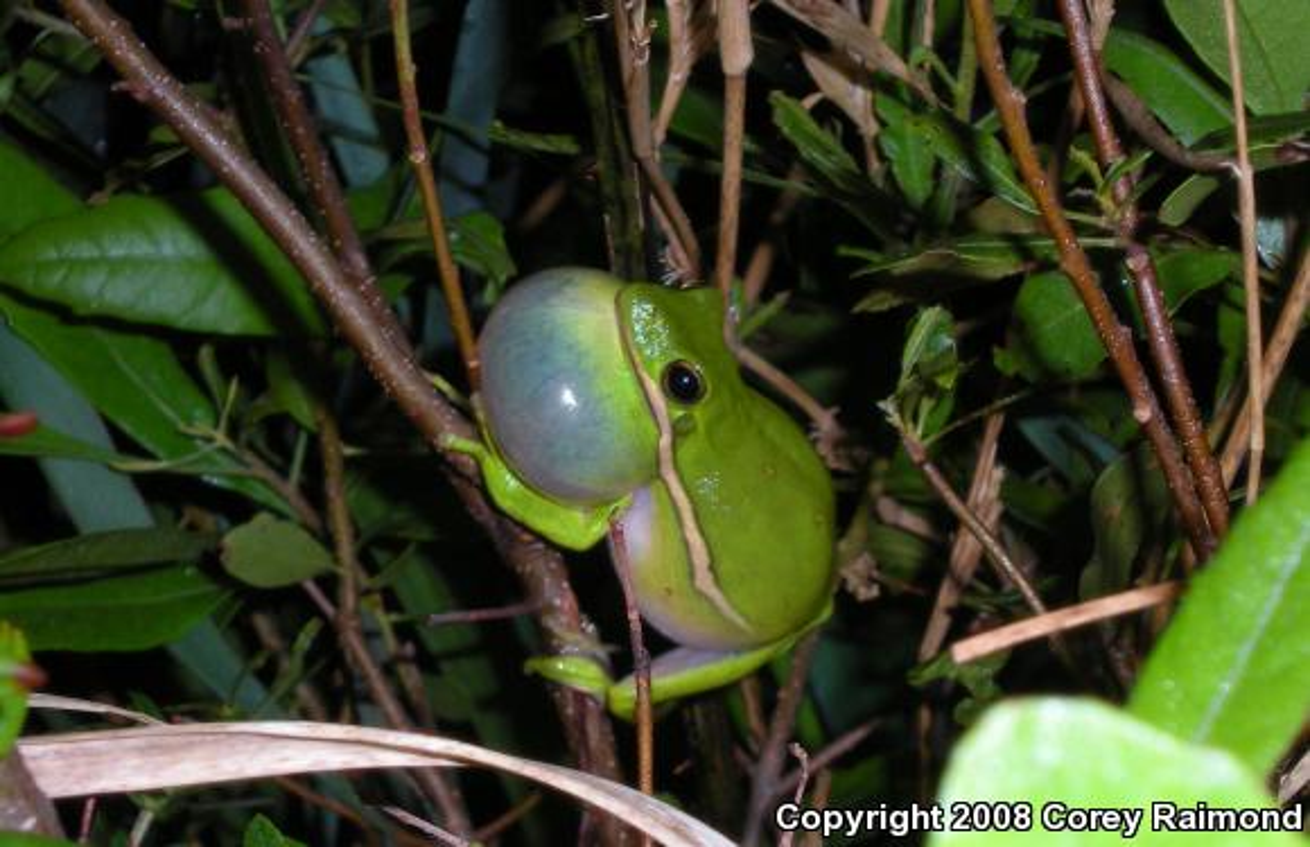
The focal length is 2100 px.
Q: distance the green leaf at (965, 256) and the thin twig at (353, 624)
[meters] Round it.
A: Around 0.10 meters.
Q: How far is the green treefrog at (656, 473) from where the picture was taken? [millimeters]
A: 262 millimeters from the camera.
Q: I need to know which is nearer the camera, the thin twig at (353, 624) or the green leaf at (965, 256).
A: Should be the green leaf.
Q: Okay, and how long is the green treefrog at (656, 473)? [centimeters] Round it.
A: Somewhere around 5 centimeters.
